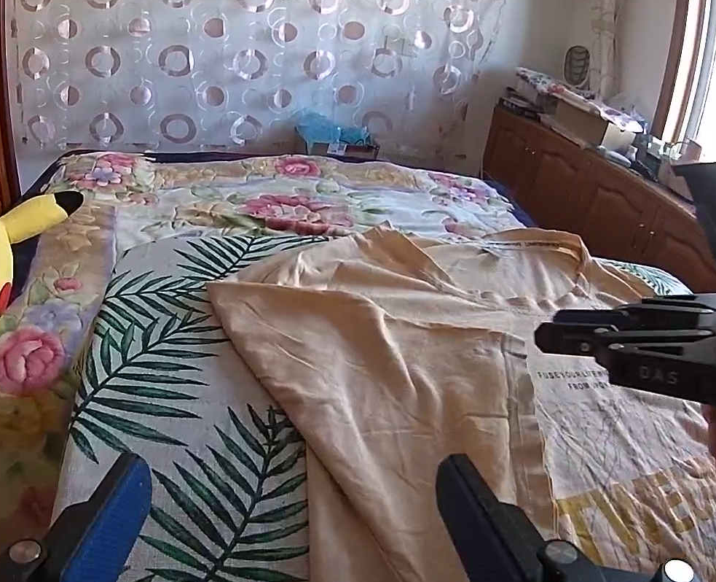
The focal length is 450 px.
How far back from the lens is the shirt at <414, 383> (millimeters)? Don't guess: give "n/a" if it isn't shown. 243
